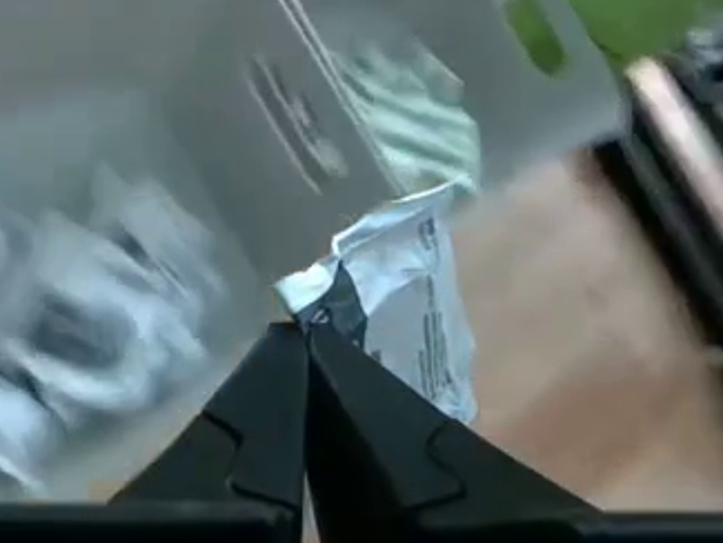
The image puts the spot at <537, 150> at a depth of 0.385 m.
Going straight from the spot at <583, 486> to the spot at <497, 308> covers 0.099 m.
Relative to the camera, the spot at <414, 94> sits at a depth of 0.370 m.
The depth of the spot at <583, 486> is 0.396 m.
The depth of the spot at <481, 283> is 0.399 m.
